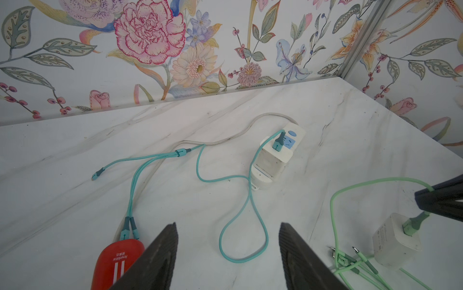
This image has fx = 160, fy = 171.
In the image, to point at the red shaver at (117, 259), up or down for the end effector?
A: up
B: down
B
distance left right from fingers to the red shaver at (117, 259)?
A: left 5.4 inches
B: right 5.4 inches
A
Going 1 inch along the direction the fingers point: short of the red shaver at (117, 259) still?
A: Yes
B: No
A
